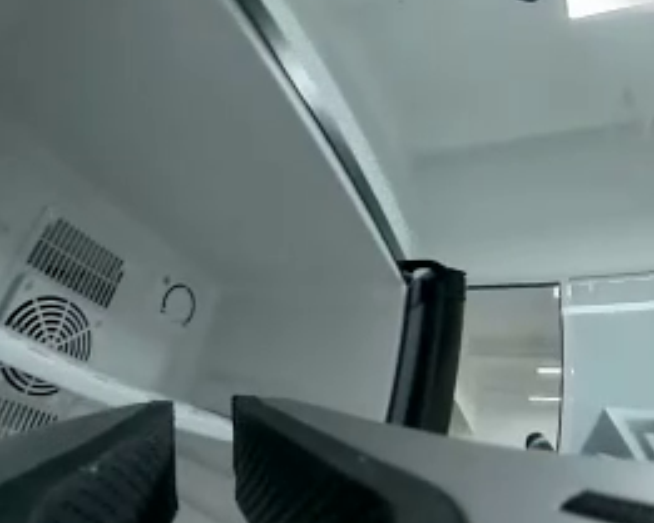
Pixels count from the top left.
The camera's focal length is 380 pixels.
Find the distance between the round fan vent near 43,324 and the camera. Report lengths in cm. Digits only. 23.5
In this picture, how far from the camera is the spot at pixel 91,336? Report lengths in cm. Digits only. 27.9
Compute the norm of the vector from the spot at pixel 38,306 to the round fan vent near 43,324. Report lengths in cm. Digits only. 1.5
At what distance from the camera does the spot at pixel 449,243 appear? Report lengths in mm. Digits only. 2944
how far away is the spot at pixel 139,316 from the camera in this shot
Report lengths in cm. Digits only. 32.6
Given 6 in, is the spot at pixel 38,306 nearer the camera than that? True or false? False
